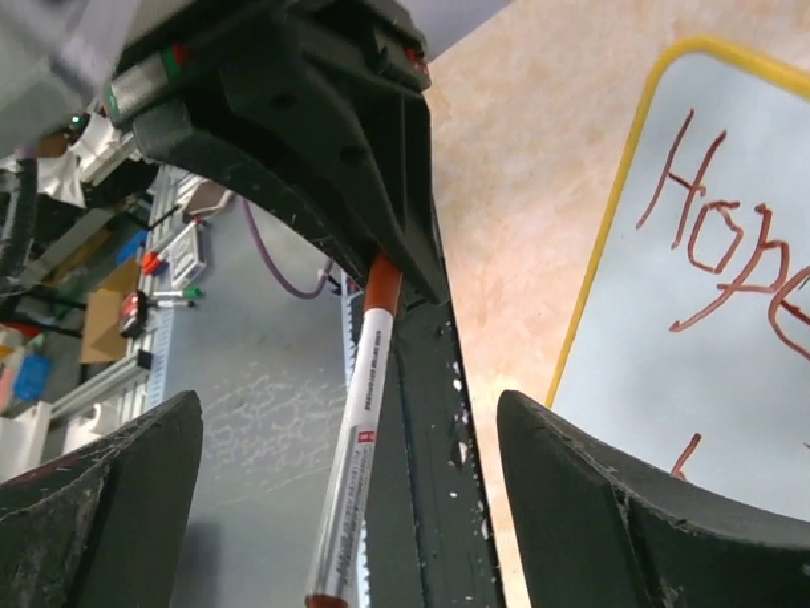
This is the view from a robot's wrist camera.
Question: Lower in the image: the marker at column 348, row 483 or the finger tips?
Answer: In the image, the marker at column 348, row 483 appears lower than the finger tips.

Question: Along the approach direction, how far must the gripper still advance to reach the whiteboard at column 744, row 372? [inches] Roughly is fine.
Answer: Along where the gripper points, the separation between its tips and the whiteboard at column 744, row 372 is 2 inches.

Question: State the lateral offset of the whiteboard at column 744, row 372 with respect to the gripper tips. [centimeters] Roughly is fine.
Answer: Measured sideways from the fingers, the position of the whiteboard at column 744, row 372 is 16 centimeters right.

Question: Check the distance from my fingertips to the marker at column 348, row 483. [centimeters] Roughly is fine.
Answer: From the end effector fingertips to the marker at column 348, row 483 it is 2 centimeters.

